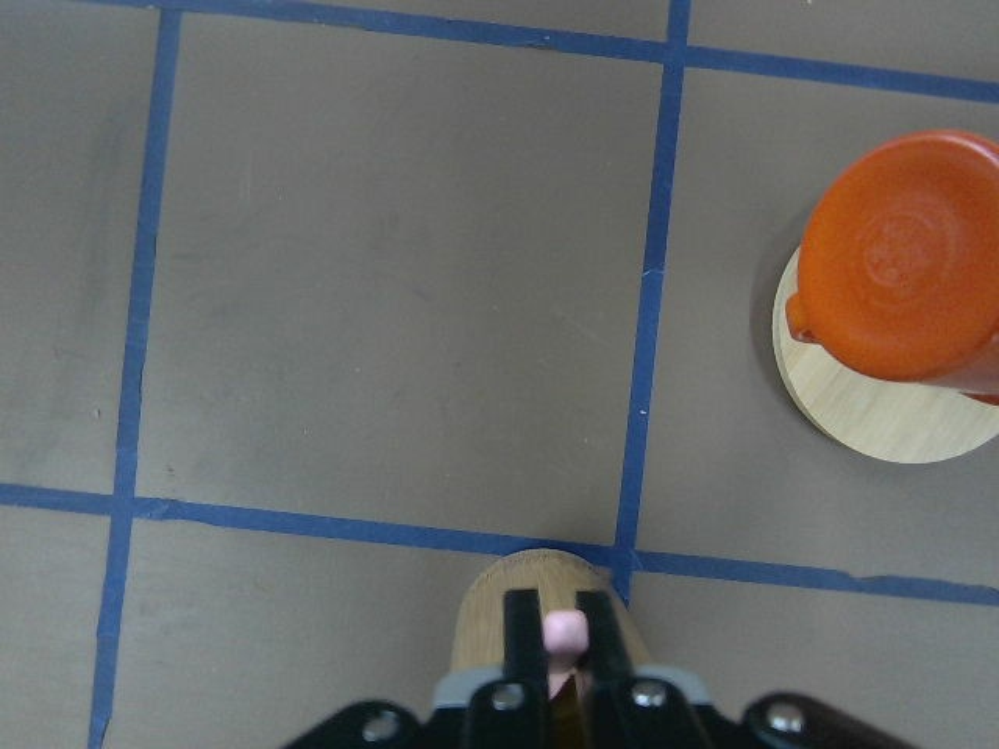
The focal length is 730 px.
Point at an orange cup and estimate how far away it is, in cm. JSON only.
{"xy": [896, 297], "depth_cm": 19.1}
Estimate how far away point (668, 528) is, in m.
0.34
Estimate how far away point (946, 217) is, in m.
0.18
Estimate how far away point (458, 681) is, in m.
0.13
